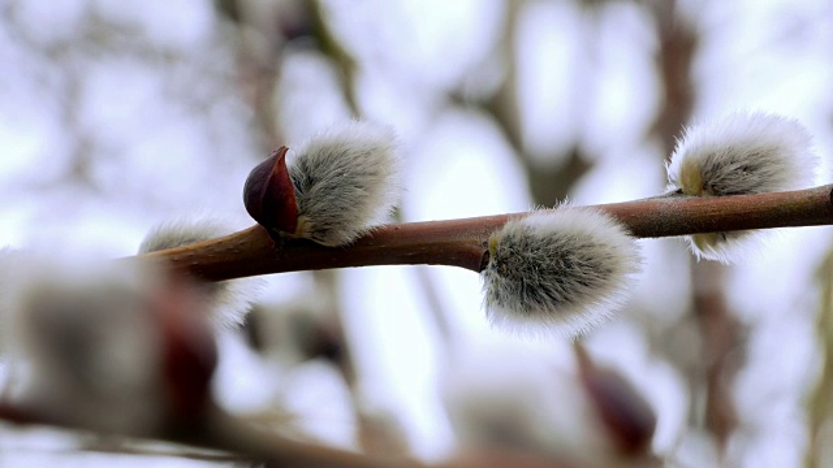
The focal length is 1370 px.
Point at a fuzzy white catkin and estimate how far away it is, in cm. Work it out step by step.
Location: (86, 342)
Edges: (50, 258), (125, 429)
Span in the image = √((125 − 50)² + (429 − 258)²) = 187 px
Real span ≈ 1.1 cm
Depth = focal length × real span / span in the image = 1370 × 1.1 / 187 = 8.1 cm
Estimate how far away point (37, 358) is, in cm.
8.1
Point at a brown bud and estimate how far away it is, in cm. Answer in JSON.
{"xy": [617, 406], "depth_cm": 9.9}
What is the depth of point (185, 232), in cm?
12.2
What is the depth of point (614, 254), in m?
0.11
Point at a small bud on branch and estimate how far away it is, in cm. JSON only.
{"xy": [272, 194], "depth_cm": 10.8}
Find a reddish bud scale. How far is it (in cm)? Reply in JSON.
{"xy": [185, 349], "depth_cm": 7.9}
